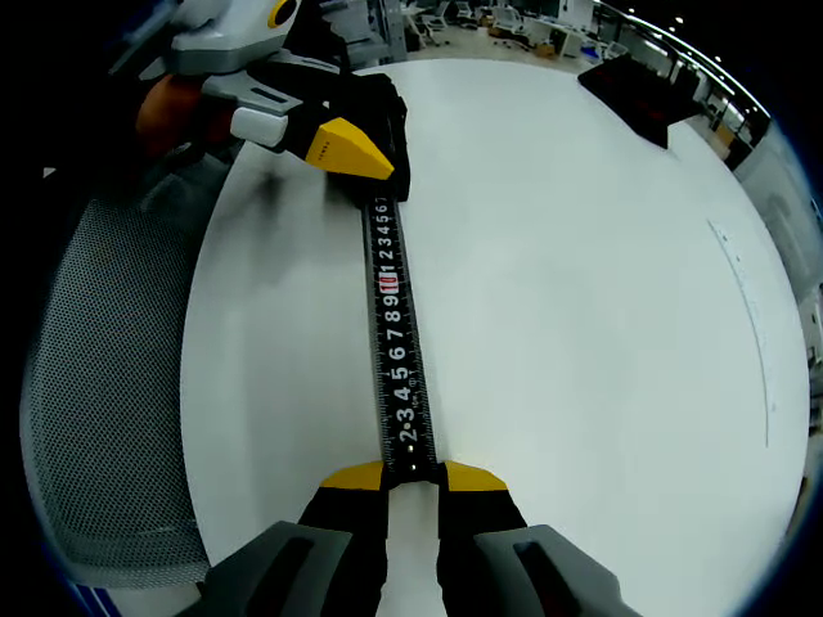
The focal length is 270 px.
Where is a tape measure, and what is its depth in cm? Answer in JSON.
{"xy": [406, 433], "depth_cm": 10.8}
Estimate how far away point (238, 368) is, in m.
0.15
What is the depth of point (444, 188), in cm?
17.8
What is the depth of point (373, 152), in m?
0.12
